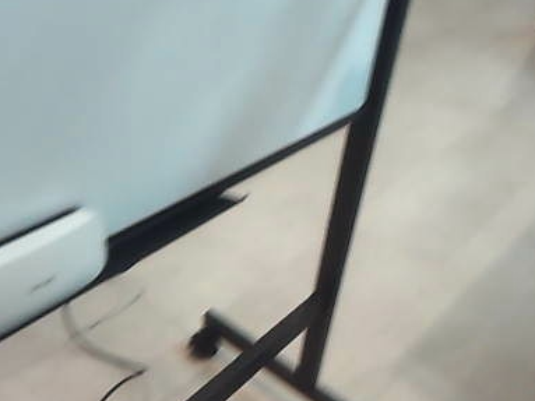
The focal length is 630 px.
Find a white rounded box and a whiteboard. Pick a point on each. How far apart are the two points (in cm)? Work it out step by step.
White rounded box: at (18, 274), depth ≈ 45.1 cm
Whiteboard: at (92, 44), depth ≈ 44.7 cm
Offset across the image ≈ 17.1 cm
Depth offset = 45.1 - 44.7 = 0.4 cm
Straight-line distance = √(offset across the image² + depth offset²) = √(17.1² + 0.4²) = 17.1 cm
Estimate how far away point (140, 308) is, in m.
1.451
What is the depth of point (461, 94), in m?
2.650
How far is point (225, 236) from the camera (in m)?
1.704
